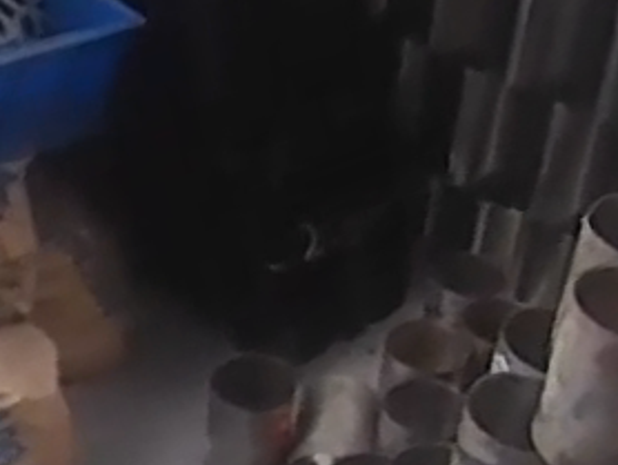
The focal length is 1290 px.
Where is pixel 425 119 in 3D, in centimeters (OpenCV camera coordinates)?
(14.6, -14.0, 163.2)

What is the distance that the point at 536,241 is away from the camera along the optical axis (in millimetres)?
1604

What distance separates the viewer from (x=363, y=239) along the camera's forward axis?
1.609 metres

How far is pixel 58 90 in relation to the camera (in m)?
1.347

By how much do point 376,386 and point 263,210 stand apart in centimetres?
23.0

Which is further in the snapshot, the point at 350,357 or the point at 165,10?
the point at 350,357

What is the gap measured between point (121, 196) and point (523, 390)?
0.684 m

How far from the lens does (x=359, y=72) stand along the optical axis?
63.19 inches

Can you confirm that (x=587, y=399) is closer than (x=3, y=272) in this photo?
Yes

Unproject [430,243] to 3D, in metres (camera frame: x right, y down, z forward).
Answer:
(0.154, 0.015, 1.649)

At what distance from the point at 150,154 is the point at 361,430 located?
387 mm

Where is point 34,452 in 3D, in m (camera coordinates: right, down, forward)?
(-0.262, 0.210, 1.226)

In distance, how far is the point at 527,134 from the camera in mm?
1575

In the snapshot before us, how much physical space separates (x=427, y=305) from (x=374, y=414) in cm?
27.8

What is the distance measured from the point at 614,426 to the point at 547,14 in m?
0.776

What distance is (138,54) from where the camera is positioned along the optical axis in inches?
55.55

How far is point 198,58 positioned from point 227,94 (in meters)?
0.048

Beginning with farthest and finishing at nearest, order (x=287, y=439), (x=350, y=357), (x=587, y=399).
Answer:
(x=350, y=357)
(x=287, y=439)
(x=587, y=399)

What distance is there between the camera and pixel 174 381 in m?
1.537

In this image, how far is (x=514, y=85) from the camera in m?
1.570

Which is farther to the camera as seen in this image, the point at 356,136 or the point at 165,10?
the point at 356,136

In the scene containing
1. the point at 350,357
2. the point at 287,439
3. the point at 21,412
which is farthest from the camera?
the point at 350,357

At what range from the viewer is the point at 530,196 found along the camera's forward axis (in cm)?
159.6
